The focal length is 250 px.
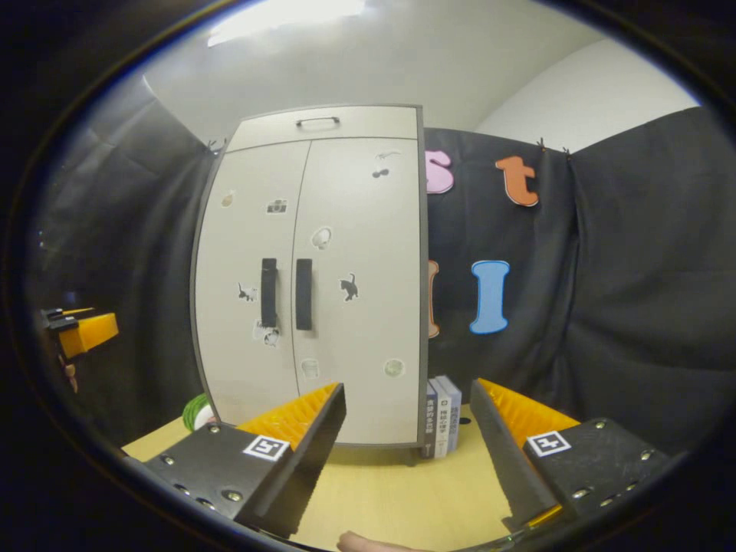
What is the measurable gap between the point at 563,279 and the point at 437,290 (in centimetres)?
54.8

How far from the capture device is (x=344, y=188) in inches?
19.40

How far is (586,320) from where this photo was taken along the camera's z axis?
25.69 inches

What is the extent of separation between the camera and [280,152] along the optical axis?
0.523 m

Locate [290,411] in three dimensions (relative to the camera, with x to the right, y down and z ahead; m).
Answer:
(-0.046, 0.084, 0.113)

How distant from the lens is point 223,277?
0.495 metres

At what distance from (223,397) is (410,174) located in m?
0.759

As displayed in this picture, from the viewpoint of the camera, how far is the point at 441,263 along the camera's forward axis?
0.890 metres

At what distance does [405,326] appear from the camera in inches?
18.33

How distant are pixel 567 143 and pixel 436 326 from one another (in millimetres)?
1216

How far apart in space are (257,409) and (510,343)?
0.923 metres

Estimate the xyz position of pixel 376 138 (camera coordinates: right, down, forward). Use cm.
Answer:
(0.5, -37.3, 50.3)

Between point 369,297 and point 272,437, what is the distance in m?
0.392

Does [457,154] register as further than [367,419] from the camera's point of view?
Yes

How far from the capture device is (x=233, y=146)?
0.525m

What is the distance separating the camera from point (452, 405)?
0.504 meters

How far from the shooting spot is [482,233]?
84.4 centimetres

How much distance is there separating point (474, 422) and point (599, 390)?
517 mm

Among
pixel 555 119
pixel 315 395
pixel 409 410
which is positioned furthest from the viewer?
pixel 555 119

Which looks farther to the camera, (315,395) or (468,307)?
(468,307)

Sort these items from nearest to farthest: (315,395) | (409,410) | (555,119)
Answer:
(315,395) → (409,410) → (555,119)

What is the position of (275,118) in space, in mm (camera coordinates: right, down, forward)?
(-286, -501, 523)
